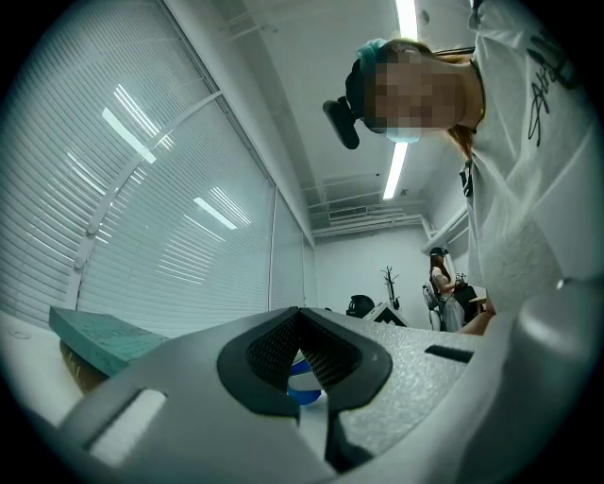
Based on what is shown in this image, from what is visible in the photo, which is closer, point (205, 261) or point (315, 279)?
point (205, 261)

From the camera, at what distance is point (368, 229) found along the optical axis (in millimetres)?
3357

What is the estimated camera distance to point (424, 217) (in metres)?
2.90

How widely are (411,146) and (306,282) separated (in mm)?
3085

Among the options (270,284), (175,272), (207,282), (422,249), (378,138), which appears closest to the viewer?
(175,272)

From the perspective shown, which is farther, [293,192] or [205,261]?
[293,192]

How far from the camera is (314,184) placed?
3055 millimetres

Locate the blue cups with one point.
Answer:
[304,397]

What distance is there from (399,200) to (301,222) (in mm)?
2706

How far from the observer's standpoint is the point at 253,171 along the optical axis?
1202 mm

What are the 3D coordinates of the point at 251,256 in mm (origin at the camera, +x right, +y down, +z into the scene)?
(-346, 149, 988)

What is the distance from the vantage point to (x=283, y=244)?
63.82 inches

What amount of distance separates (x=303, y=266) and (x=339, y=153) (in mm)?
2111

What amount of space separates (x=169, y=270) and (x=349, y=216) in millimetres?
3240

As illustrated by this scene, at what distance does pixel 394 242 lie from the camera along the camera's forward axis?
128.13 inches

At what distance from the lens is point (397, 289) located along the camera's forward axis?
106.41 inches

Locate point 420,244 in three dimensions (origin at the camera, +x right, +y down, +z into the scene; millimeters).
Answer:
(3136, 216, 3009)

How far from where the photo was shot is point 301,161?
2.59m
